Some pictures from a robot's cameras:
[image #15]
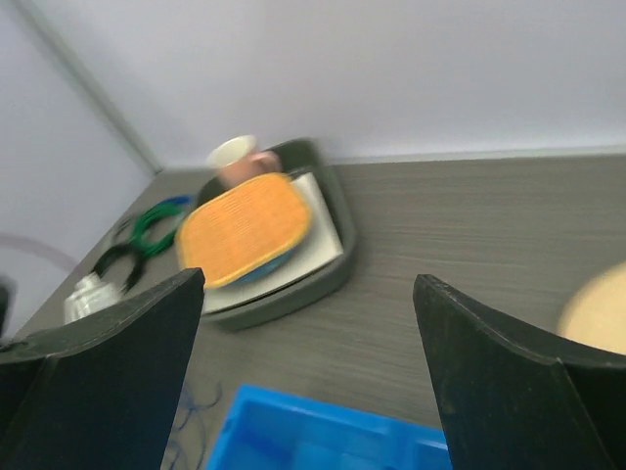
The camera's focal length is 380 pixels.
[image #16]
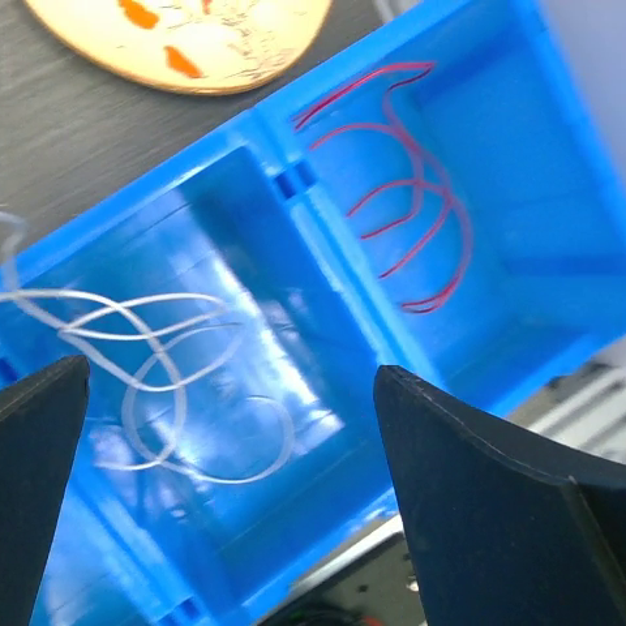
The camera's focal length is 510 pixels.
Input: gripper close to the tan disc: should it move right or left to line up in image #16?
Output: left
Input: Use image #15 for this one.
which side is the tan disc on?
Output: right
